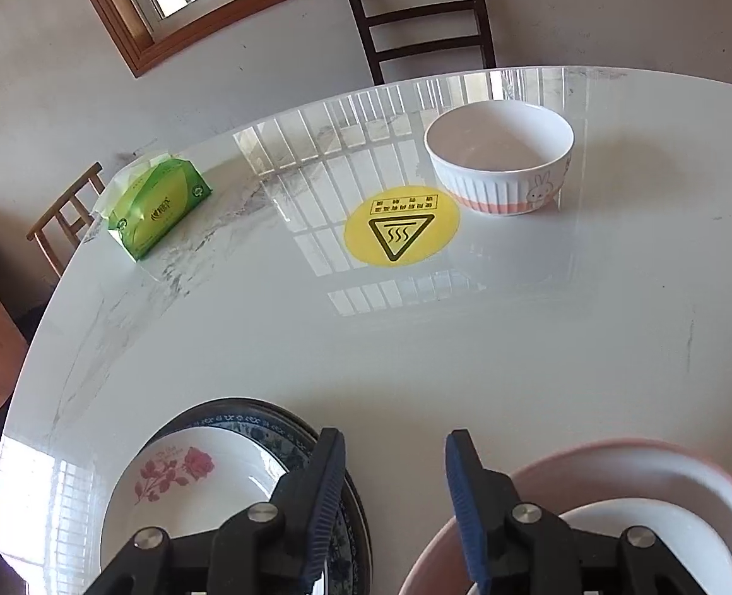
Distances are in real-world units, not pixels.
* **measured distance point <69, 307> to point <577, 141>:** 67.2 cm
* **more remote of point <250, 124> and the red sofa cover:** red sofa cover not found
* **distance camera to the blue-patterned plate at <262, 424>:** 20.3 cm
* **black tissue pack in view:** 0
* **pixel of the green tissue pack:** <161, 209>
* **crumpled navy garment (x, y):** not in frame
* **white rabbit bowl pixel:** <498, 162>
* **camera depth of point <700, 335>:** 18.0 cm
